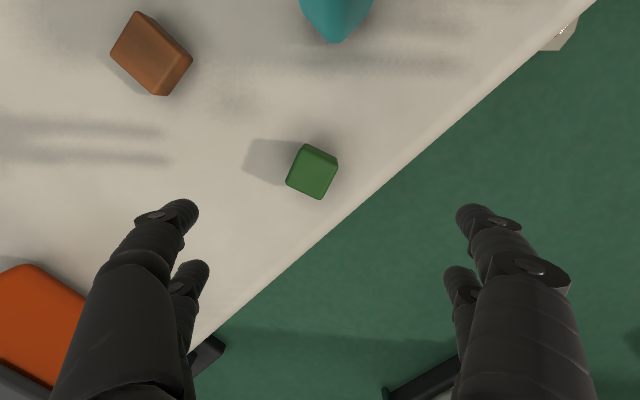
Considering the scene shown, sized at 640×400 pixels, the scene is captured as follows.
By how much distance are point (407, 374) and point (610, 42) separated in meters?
1.970

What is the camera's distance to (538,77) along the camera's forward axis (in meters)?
1.020

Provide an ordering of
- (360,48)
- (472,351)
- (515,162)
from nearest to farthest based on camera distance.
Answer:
1. (472,351)
2. (360,48)
3. (515,162)

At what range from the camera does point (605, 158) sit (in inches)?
44.03

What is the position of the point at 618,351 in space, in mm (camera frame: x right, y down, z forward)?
(1807, 917, 1491)

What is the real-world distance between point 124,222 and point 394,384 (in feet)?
6.358

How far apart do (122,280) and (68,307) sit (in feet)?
1.607

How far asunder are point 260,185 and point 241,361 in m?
1.755

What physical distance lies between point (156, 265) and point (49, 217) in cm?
46.2

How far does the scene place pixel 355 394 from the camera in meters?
1.705

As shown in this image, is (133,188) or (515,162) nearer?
(133,188)

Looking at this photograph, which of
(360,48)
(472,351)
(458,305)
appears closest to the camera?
(472,351)

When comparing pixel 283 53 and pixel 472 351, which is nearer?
pixel 472 351

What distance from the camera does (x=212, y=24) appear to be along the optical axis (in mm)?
279

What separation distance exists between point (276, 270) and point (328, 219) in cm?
12.2

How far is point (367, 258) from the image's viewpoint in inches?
52.73

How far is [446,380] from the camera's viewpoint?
1.475 m

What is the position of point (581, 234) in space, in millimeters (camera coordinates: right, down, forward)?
(1323, 175, 1246)

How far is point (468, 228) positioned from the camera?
10.9cm

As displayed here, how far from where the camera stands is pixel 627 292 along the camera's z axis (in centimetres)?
135.0

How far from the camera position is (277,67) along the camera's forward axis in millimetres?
291

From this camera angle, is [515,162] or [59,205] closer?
[59,205]

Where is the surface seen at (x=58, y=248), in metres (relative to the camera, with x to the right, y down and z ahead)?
(-0.412, 0.076, 0.388)
